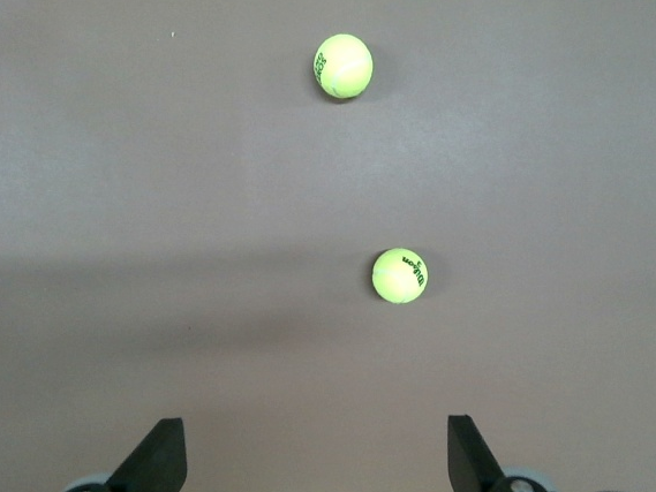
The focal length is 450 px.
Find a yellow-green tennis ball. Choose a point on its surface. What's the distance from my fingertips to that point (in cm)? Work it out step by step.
Where the fingertips would meet: at (316, 424), depth ≈ 16.4 cm
Yellow-green tennis ball: at (341, 63), depth ≈ 48.7 cm
Ahead = object depth - fingertip depth = 48.7 - 16.4 = 32.3 cm
Right of the fingertips ≈ 0.6 cm
Down from the fingertips ≈ -27.7 cm
Distance = √(ahead² + right² + down²) = √(32.3² + 0.6² + (-27.7)²) = 42.6 cm
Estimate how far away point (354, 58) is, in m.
0.487
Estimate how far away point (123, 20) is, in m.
0.529
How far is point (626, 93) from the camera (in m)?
0.554
